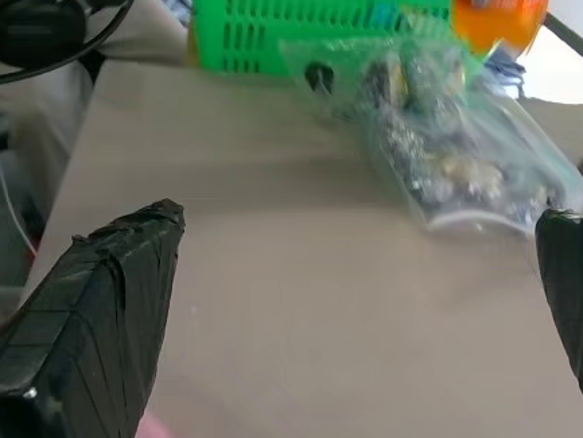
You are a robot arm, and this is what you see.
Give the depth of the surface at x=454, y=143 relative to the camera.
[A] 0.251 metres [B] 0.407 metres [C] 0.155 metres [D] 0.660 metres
[B]
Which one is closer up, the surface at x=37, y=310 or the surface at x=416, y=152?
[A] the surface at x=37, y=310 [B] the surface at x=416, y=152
[A]
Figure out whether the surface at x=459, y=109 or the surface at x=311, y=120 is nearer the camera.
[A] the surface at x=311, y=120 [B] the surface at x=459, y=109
[B]
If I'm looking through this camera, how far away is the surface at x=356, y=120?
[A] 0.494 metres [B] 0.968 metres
[A]
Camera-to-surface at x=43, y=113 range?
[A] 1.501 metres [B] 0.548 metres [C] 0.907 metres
[C]
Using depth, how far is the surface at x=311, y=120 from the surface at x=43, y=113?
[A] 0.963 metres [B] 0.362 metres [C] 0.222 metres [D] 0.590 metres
[D]
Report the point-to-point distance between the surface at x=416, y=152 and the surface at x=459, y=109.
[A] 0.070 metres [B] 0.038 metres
[A]
